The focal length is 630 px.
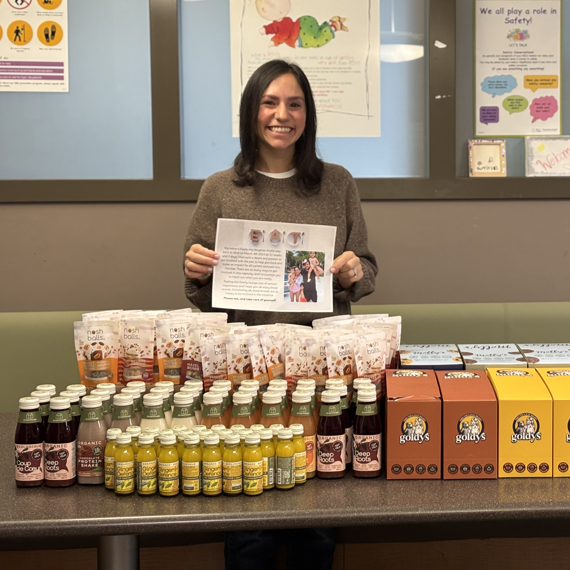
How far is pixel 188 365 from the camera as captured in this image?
158 centimetres

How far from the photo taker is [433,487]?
135cm

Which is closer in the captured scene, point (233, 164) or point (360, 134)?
point (233, 164)

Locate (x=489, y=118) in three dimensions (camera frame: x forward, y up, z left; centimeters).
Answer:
(304, 80, -98)

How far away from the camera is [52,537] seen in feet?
7.08

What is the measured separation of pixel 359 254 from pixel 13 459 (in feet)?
4.09

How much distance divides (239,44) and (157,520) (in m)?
2.39

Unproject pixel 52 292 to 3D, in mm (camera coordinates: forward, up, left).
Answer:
(2996, -34, 1103)

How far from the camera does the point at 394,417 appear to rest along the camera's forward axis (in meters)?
1.38

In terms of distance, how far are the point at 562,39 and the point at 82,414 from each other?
2.84m

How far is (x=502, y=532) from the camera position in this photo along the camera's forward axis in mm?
2186

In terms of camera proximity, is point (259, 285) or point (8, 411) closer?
point (259, 285)

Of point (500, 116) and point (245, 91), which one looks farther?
point (500, 116)

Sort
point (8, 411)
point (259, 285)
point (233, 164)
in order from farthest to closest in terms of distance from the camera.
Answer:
1. point (8, 411)
2. point (233, 164)
3. point (259, 285)

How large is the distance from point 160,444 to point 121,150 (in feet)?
6.65

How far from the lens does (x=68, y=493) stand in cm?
133

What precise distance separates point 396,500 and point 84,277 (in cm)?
213

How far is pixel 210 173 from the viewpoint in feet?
10.1

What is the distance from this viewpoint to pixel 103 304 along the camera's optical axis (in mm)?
3014

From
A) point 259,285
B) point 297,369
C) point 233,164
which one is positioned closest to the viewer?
point 297,369

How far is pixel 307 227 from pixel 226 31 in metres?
1.49

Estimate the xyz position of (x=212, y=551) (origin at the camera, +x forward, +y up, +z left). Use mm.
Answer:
(2148, -906, 245)

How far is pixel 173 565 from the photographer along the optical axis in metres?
2.17
